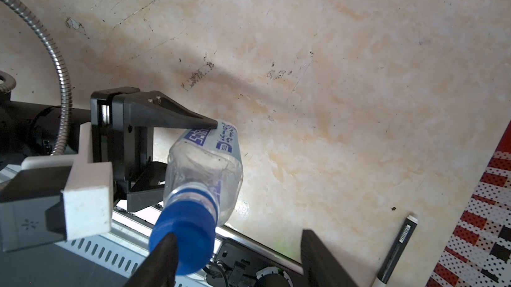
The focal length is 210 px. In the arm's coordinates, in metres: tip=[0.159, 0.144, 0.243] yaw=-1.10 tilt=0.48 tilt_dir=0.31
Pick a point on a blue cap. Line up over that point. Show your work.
Blue cap: pixel (185, 218)
Where the gripper would land: (234, 199)
Gap right in the picture: about -0.026 m
Gap up in the picture: about 0.010 m, ignoring height (the point only appears below the landing spot because of the viewpoint)
Picture right, in the arm's axes = (cos(yaw), sin(yaw)) = (cos(-1.10), sin(-1.10)) = (0.454, -0.891)
Picture up, in the arm's axes = (-sin(yaw), cos(yaw)) = (0.891, 0.454)
Move = gap right * picture right + gap up * picture up = -0.026 * (0.454, -0.891) + 0.010 * (0.891, 0.454) = (-0.003, 0.028) m
Target = tip + move = (0.159, 0.144) + (-0.003, 0.028) = (0.156, 0.172) m
Length of the move = sqrt((-0.003)^2 + 0.028^2) = 0.028 m
Lined up to begin with (within 0.02 m)? 0.028 >= 0.02, so no
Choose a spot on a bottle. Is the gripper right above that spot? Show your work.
Bottle: pixel (204, 172)
Where the gripper would land: (234, 199)
Gap right in the picture: about -0.023 m
Gap up in the picture: about 0.021 m
Picture right, in the arm's axes = (cos(yaw), sin(yaw)) = (cos(-1.10), sin(-1.10)) = (0.454, -0.891)
Picture up, in the arm's axes = (-sin(yaw), cos(yaw)) = (0.891, 0.454)
Move = gap right * picture right + gap up * picture up = -0.023 * (0.454, -0.891) + 0.021 * (0.891, 0.454) = (0.008, 0.030) m
Target = tip + move = (0.159, 0.144) + (0.008, 0.030) = (0.167, 0.174) m
Length of the move = sqrt(0.008^2 + 0.030^2) = 0.031 m
Lined up (within 0.02 m)? 0.031 >= 0.02, so no
